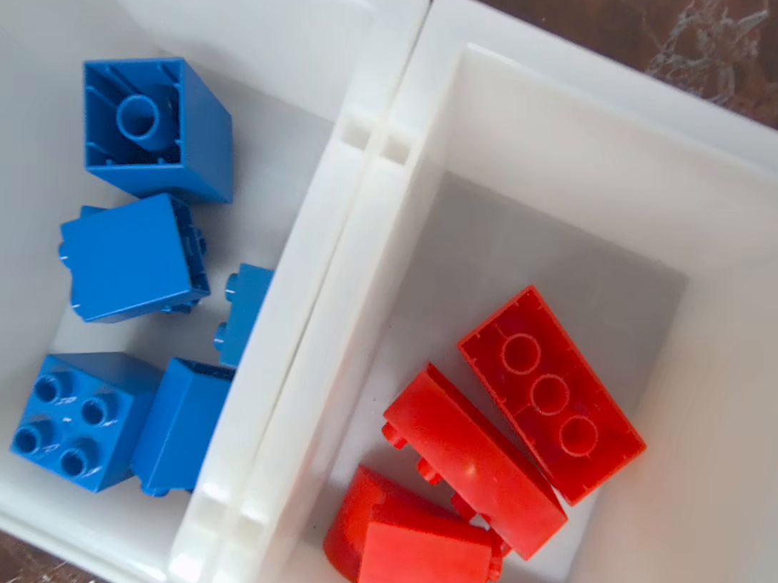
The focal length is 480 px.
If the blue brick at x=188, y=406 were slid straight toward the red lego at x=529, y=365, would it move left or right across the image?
Right.
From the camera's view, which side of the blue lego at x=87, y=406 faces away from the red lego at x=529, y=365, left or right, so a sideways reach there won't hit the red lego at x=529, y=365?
Left.
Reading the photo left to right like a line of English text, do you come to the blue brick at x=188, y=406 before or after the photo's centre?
Before.
